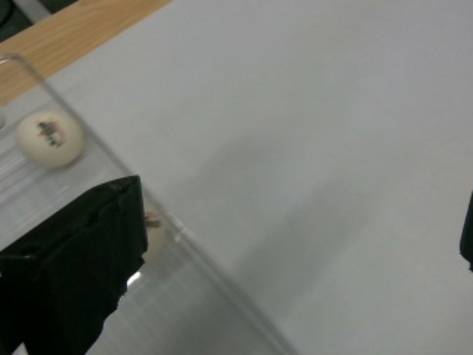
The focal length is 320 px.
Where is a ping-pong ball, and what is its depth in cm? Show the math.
Pixel: (50, 135)
Edge pixels: (50, 111), (50, 166)
Span in pixels = 166 - 111 = 55 px
True span ≈ 3.8 cm
Distance from the camera = focal length × true span / span in pixels = 320 × 3.8 / 55 = 22.1 cm
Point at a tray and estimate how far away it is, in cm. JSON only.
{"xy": [185, 314], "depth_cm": 20.8}
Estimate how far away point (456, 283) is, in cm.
22.0
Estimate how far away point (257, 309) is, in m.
0.210
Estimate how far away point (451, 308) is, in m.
0.214
